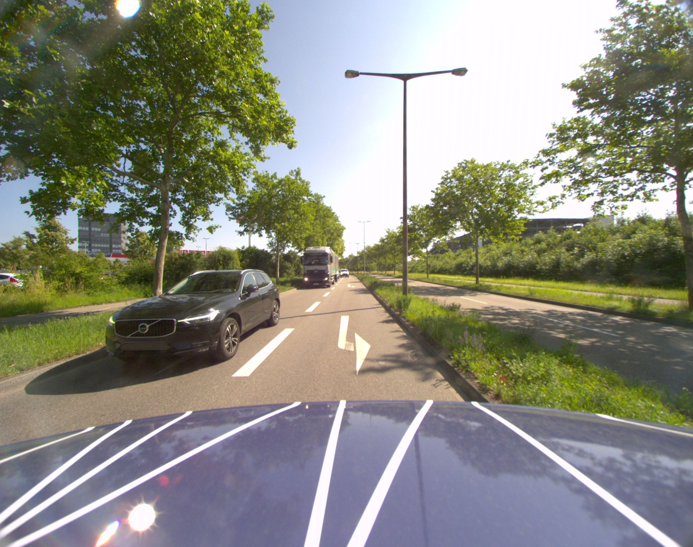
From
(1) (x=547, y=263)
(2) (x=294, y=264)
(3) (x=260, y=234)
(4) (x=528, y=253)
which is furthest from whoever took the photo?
(2) (x=294, y=264)

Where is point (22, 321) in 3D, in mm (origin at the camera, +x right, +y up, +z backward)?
(-11762, -1735, -9109)

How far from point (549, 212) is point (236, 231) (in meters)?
21.4

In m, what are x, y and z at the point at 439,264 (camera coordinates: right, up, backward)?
(24.07, 2.37, -67.05)

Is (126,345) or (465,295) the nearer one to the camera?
(126,345)

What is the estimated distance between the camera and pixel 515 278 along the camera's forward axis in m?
32.5

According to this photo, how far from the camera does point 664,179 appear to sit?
9.31 metres

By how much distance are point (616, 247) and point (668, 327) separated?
72.4ft

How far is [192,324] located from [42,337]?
4.19 m

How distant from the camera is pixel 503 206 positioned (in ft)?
73.2

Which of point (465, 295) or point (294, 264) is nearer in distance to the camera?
point (465, 295)

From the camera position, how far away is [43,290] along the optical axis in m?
11.4

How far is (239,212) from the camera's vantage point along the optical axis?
21.3m

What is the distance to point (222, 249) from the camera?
2664 cm

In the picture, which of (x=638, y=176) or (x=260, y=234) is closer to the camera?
(x=638, y=176)

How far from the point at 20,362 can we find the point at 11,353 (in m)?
0.65

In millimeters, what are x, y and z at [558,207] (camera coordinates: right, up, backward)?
(10430, 3273, -12827)

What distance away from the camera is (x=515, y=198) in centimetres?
2130

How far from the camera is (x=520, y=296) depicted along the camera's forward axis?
48.4 feet

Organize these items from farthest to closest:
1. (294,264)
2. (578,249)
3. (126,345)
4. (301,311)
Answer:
(294,264)
(578,249)
(301,311)
(126,345)

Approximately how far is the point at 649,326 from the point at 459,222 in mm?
19723

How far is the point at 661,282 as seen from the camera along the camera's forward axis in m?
18.0

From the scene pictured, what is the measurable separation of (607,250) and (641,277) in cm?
450
